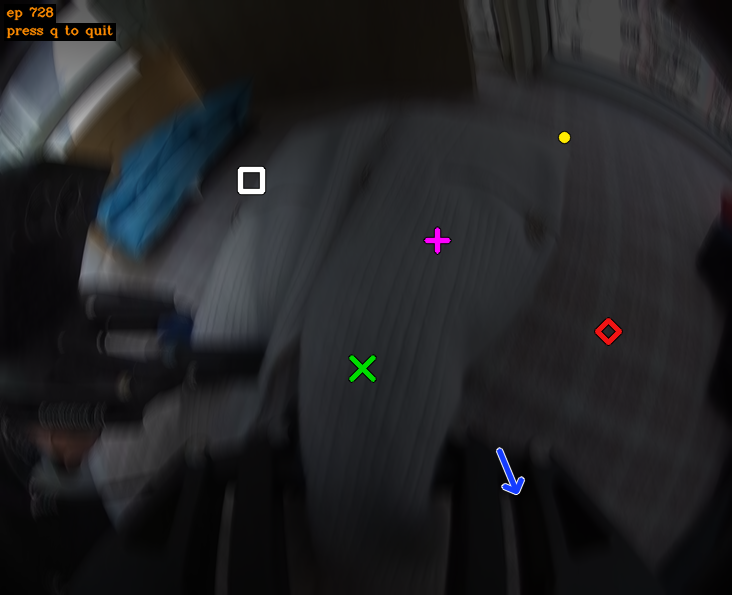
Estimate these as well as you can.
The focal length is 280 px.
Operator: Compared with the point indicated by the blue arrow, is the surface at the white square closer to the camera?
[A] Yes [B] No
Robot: B
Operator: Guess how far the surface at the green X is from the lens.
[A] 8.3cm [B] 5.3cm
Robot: A
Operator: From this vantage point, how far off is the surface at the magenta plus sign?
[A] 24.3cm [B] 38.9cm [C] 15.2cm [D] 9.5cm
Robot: D
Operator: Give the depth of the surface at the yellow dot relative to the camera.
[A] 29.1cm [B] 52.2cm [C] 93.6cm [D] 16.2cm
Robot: D
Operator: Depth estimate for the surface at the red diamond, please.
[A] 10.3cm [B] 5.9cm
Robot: A
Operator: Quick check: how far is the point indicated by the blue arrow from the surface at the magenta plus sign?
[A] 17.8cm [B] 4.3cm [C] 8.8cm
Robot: C
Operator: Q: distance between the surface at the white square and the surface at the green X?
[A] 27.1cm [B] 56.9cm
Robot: A
